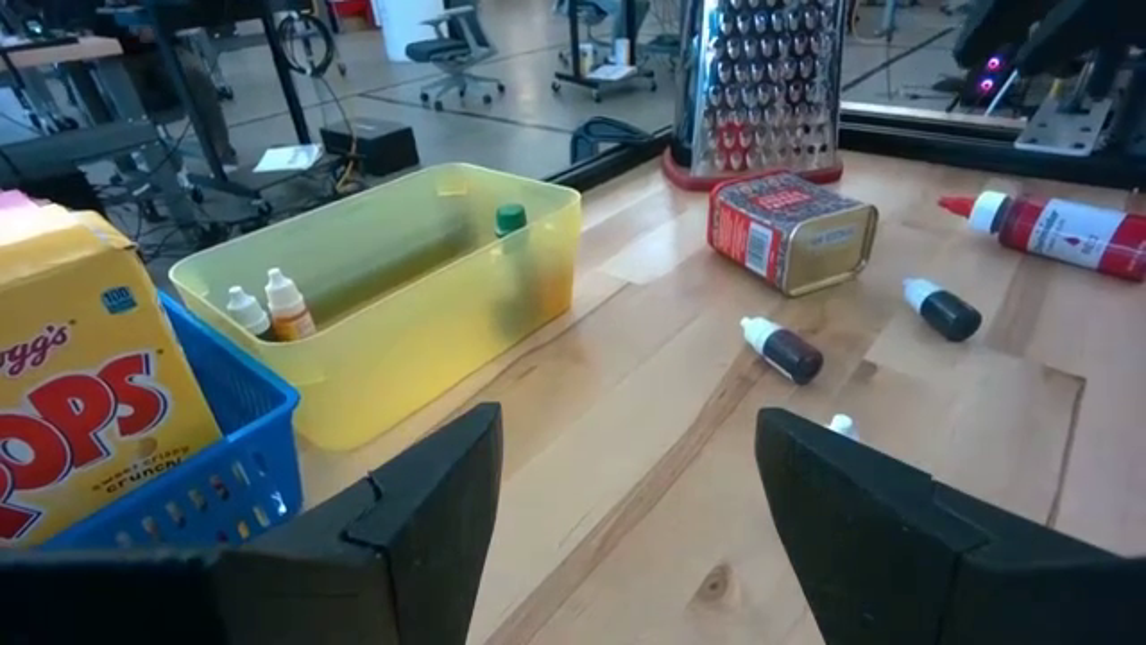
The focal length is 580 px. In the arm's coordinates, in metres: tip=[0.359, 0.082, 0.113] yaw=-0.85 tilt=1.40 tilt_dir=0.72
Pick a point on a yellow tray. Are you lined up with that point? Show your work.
Yellow tray: at (430, 296)
Spot straight below the gripper: below the image
Offset right in the image ~ -0.077 m
Offset up in the image ~ 0.147 m
Image right, in the arm's axes = (cos(yaw), sin(yaw)) = (cos(-0.85), sin(-0.85)) = (0.660, -0.751)
Image up, in the arm's axes = (-sin(yaw), cos(yaw)) = (0.751, 0.660)
Move = offset right * image right + offset up * image up = -0.077 * (0.660, -0.751) + 0.147 * (0.751, 0.660) = (0.060, 0.155) m
New position = tip + move = (0.359, 0.082) + (0.060, 0.155) = (0.419, 0.237) m
Length of the move = sqrt(0.060**2 + 0.155**2) = 0.166 m
Lined up (within 0.02 m)? 0.166 >= 0.02, so no
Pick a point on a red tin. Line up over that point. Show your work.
Red tin: at (790, 230)
Spot straight below the gripper: below the image
Offset right in the image ~ 0.108 m
Offset up in the image ~ 0.221 m
Image right, in the arm's axes = (cos(yaw), sin(yaw)) = (cos(-0.85), sin(-0.85)) = (0.660, -0.751)
Image up, in the arm's axes = (-sin(yaw), cos(yaw)) = (0.751, 0.660)
Move = offset right * image right + offset up * image up = 0.108 * (0.660, -0.751) + 0.221 * (0.751, 0.660) = (0.237, 0.065) m
New position = tip + move = (0.359, 0.082) + (0.237, 0.065) = (0.596, 0.147) m
Length of the move = sqrt(0.237**2 + 0.065**2) = 0.246 m
Lined up before the move (within 0.02 m)? 0.246 >= 0.02, so no
